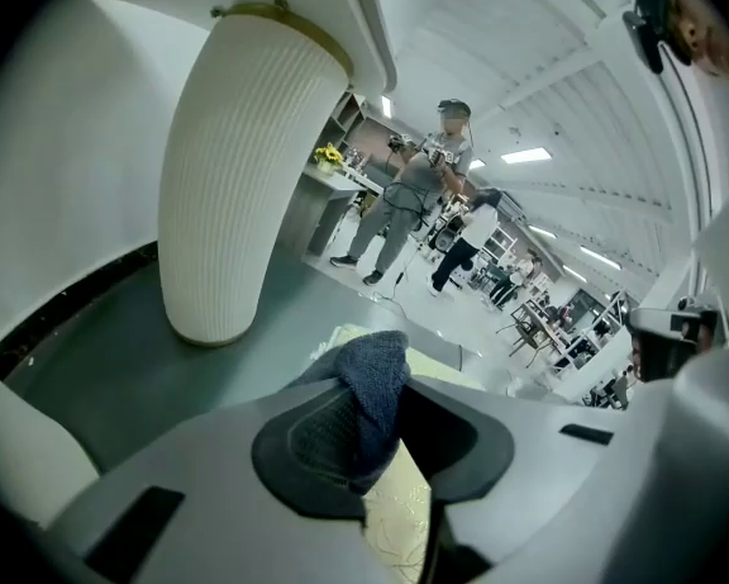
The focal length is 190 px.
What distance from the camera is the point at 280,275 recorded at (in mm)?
846

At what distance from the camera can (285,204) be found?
385mm

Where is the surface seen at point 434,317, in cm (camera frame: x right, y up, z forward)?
(79.7, -29.3, 207.9)

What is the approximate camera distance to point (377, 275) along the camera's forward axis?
1.83 meters

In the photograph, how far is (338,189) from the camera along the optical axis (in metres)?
0.88

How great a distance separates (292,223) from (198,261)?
0.76 meters

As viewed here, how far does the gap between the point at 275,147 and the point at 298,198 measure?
2.479ft

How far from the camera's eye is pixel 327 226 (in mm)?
1571

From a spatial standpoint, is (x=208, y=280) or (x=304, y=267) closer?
(x=208, y=280)

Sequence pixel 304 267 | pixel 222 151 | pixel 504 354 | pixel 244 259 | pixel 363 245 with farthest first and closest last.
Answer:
pixel 504 354, pixel 363 245, pixel 304 267, pixel 244 259, pixel 222 151

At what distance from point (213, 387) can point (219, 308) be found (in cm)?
20.8

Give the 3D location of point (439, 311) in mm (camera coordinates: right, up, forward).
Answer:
(942, -243, 2283)

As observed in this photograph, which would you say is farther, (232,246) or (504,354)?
(504,354)

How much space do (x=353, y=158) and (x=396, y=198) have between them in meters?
2.48

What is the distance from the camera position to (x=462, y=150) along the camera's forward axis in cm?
112.5

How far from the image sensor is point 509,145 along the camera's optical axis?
240.6 centimetres

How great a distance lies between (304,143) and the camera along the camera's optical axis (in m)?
0.29

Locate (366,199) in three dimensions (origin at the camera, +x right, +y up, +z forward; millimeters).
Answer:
(25, 1876, 3626)

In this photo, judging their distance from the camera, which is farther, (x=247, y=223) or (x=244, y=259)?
(x=244, y=259)

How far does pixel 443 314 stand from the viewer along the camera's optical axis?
7.444ft

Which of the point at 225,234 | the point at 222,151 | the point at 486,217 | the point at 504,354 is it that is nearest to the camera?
the point at 222,151

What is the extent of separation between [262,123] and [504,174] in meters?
5.69

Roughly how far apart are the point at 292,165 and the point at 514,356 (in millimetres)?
3556
